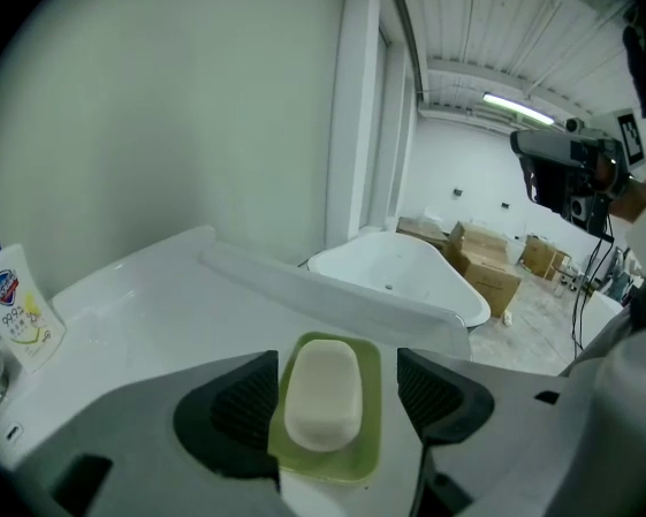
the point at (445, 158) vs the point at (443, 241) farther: The point at (445, 158).
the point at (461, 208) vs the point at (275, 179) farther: The point at (461, 208).
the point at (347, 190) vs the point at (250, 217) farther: The point at (347, 190).
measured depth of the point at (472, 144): 8.6 feet.
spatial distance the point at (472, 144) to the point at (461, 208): 4.9 feet.
